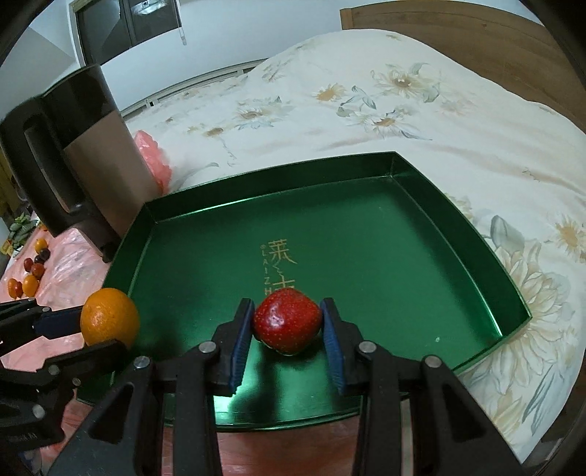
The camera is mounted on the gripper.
Q1. When the green tray at (357, 230) is moved over to the red strawberry at (288, 319), does it end up farther from the camera or closer to it?
A1. closer

Q2. Direction in the image for moving the red strawberry at (288, 319) to the green tray at (357, 230)? Answer up or down.
A2. up

Q3. Is the width of the red strawberry at (288, 319) shorter than 2 cm? True or false?
A3. false

